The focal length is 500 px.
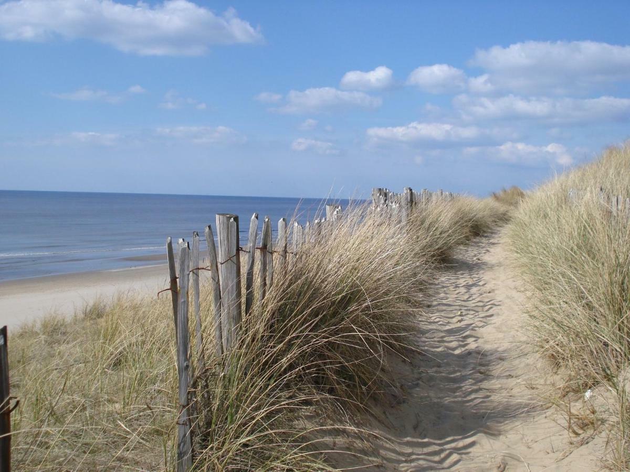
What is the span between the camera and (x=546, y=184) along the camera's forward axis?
12.6 meters

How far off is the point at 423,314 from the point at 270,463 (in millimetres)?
3742

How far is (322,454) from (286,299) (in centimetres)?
99

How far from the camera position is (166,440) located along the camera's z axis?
2.42m

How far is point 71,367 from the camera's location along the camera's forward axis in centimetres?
354

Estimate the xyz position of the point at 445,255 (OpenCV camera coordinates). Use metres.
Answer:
(2.50, 0.37, 9.55)

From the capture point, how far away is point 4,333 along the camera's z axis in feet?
5.56

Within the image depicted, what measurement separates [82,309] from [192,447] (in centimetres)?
612

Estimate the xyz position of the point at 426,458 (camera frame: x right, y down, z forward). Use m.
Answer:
(0.71, 1.42, 3.18)

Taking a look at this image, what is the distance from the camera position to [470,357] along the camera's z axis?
192 inches

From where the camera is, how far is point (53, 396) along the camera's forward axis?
9.29 feet

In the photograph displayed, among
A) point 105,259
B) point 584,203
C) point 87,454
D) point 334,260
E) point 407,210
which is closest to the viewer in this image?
point 87,454

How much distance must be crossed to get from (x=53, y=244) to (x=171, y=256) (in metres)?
23.3

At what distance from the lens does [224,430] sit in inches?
98.3

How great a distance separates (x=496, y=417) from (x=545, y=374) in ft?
2.09

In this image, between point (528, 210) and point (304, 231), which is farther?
point (528, 210)

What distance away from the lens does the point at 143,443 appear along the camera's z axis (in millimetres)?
2514

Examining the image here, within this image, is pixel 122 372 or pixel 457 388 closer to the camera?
pixel 122 372

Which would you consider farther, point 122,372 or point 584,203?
point 584,203

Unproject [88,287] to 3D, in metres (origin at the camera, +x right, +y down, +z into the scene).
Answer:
(-5.48, 1.24, 12.11)

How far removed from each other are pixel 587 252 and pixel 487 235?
1044 centimetres

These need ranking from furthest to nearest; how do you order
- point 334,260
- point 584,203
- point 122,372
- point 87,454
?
point 584,203
point 334,260
point 122,372
point 87,454

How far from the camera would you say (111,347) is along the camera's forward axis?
3.54 metres
